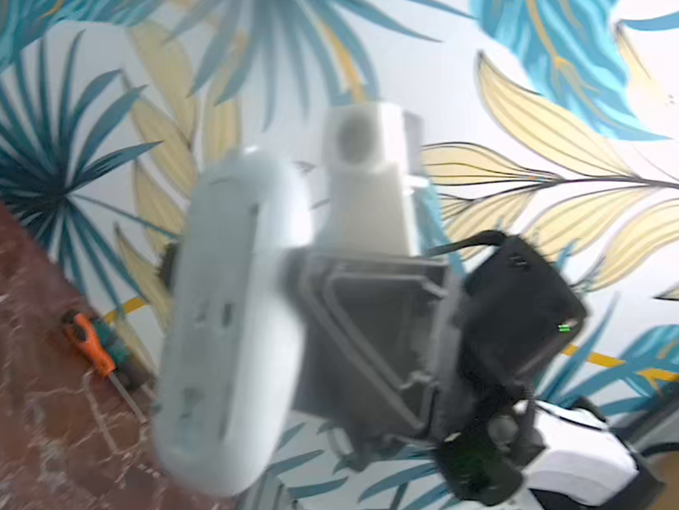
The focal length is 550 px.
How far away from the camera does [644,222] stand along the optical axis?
72.5 cm

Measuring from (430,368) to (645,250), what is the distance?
620 mm

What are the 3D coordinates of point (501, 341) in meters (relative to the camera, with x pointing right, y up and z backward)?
(0.081, -0.042, -0.297)

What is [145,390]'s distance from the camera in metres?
0.684

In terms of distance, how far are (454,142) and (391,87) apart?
4.02 inches

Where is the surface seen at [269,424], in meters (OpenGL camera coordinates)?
(-0.023, -0.051, -0.175)

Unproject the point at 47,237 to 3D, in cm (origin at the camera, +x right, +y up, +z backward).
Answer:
(-43.5, 2.4, -76.8)

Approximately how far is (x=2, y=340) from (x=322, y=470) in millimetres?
475

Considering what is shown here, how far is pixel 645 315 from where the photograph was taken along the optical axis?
2.441ft

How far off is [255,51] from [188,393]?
0.609m

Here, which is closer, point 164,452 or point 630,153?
point 164,452

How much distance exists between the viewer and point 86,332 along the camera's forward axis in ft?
2.046

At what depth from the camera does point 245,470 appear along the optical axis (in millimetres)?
173

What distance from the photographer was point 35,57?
2.387 feet

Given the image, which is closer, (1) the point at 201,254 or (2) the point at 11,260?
(1) the point at 201,254

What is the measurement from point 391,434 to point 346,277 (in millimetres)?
59

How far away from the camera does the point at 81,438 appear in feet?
1.760

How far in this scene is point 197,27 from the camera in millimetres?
712

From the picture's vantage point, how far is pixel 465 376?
0.312 m

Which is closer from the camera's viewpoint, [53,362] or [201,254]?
[201,254]

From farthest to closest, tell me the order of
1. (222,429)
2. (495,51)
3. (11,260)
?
(495,51) > (11,260) > (222,429)

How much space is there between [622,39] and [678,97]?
0.298 ft

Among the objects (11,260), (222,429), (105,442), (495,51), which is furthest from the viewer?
(495,51)
